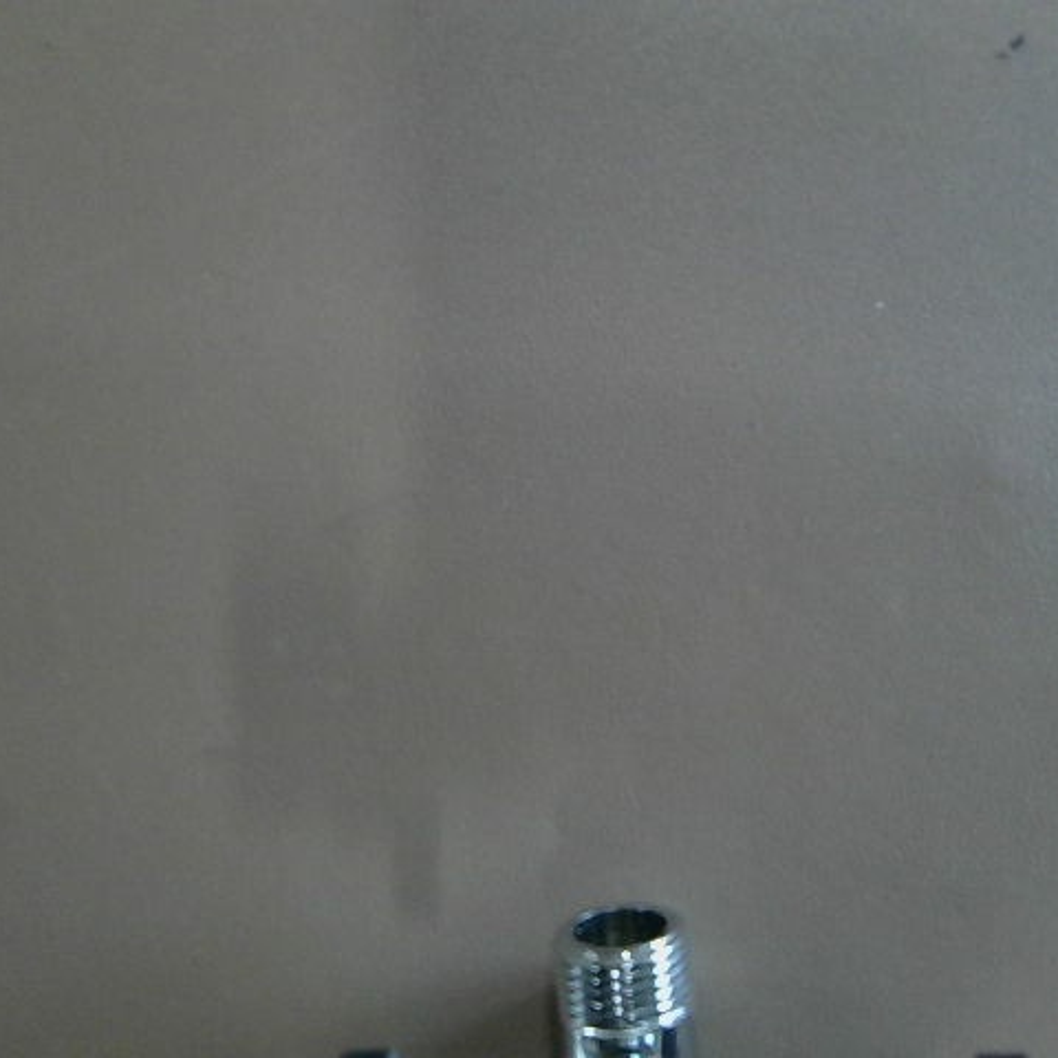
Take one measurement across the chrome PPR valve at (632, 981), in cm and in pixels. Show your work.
Real size ≈ 2.4 cm
Endpoints: (557, 984), (689, 979)
Size in the image = √((689 − 557)² + (984 − 979)²) = 132 px
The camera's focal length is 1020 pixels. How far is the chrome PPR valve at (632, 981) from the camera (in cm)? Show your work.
Distance = focal length × real size / size in the image = 1020 × 2.4 / 132 = 18.5 cm
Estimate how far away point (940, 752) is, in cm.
18.4
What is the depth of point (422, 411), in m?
0.18
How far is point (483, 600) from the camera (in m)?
0.19
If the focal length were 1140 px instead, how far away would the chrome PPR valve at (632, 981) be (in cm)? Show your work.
Distance = focal length × real size / size in the image = 1140 × 2.4 / 132 = 20.7 cm
